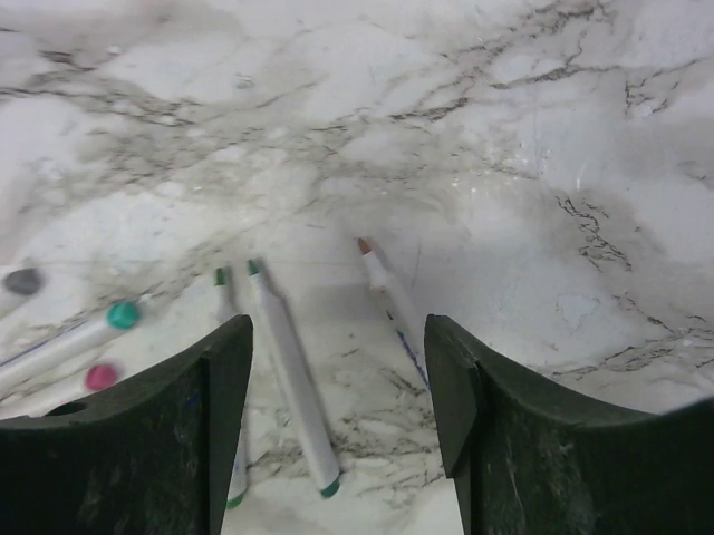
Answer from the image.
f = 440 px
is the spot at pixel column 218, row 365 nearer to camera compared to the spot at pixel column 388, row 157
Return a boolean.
True
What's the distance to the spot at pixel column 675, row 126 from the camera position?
168 mm
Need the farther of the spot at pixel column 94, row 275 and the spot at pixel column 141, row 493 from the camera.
The spot at pixel column 94, row 275
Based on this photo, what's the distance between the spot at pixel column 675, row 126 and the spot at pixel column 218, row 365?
186 mm
